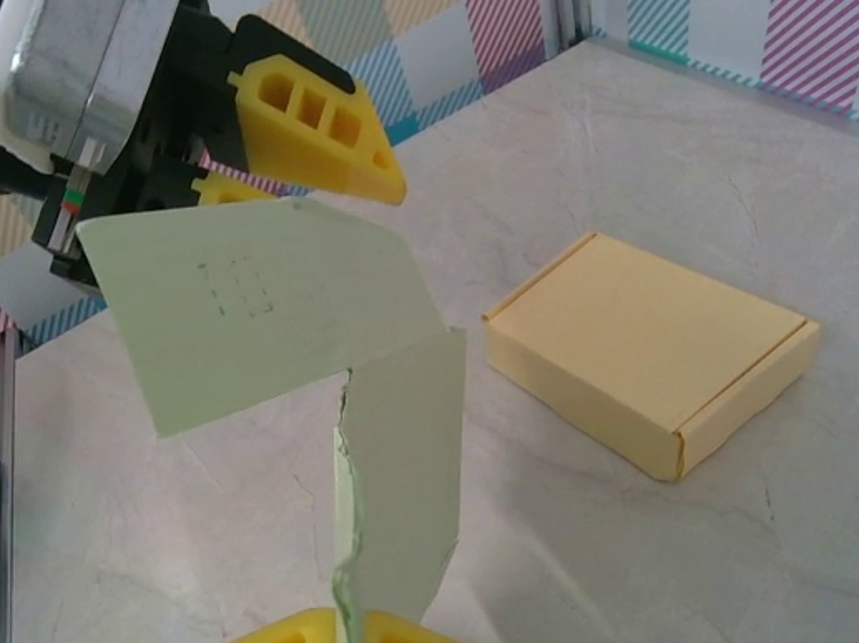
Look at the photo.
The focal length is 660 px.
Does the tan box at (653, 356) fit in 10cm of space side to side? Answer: no
